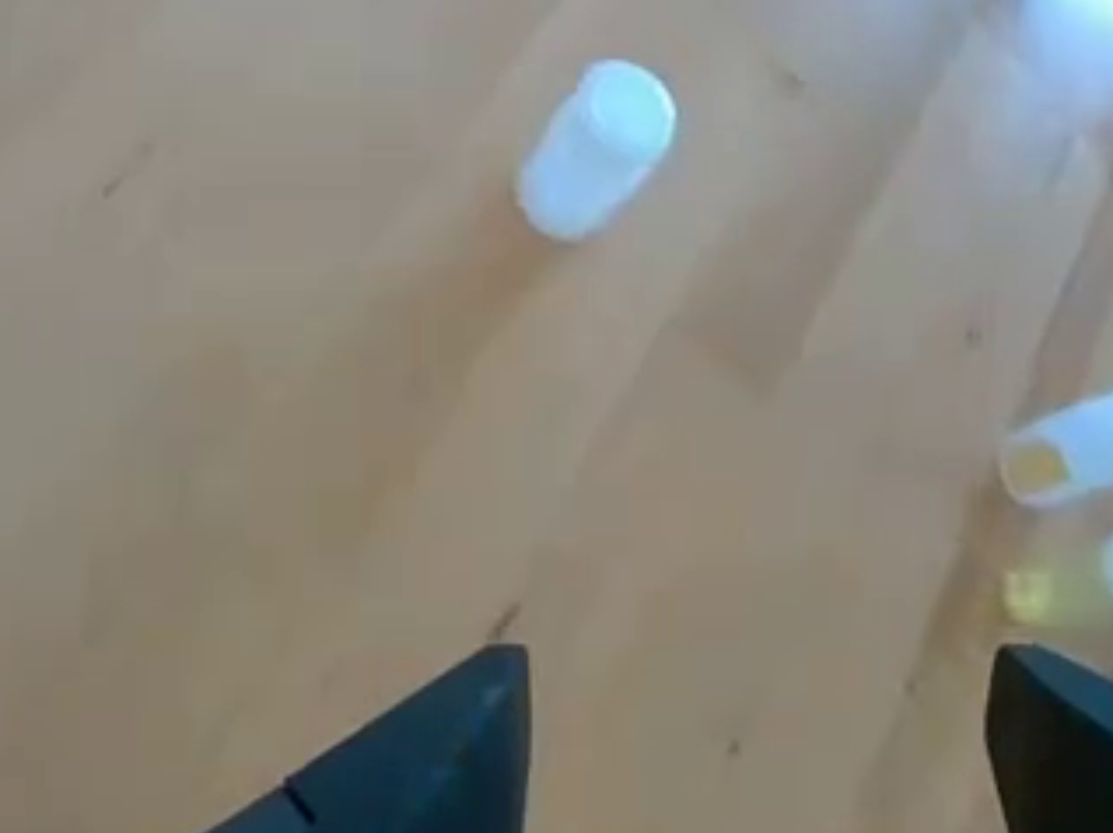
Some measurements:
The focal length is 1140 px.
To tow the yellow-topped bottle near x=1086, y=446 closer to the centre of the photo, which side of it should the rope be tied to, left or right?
left
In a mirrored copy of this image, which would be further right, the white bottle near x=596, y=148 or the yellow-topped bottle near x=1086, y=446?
the white bottle
